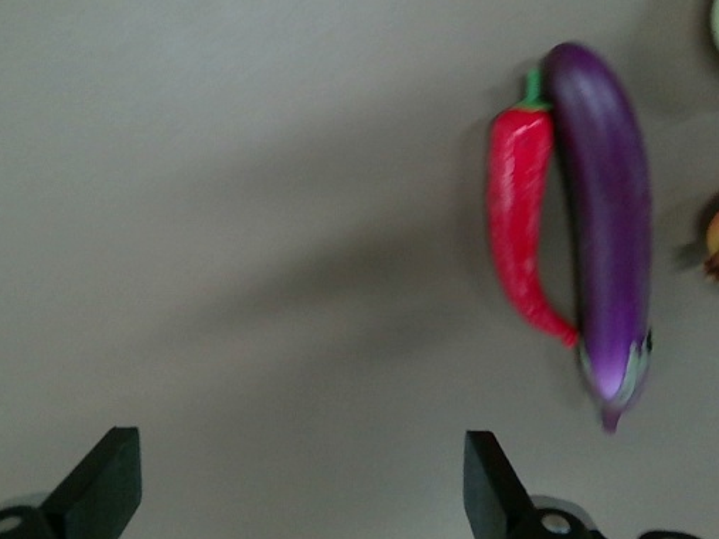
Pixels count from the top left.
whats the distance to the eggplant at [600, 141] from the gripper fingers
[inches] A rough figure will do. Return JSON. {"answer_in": 9}
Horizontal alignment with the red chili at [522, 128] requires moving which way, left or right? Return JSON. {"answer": "right"}
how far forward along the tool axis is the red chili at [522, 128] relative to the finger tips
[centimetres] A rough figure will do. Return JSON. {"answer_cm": 14}
